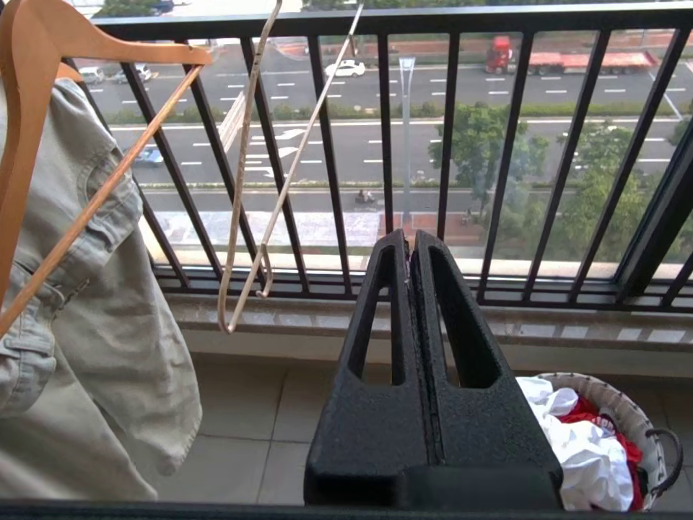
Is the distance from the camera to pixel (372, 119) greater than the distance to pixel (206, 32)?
Yes

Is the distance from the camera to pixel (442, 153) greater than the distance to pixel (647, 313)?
No

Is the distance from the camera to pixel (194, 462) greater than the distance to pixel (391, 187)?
Yes

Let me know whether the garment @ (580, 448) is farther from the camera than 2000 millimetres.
No

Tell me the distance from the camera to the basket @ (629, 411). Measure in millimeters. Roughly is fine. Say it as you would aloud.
One thousand thirty-nine millimetres

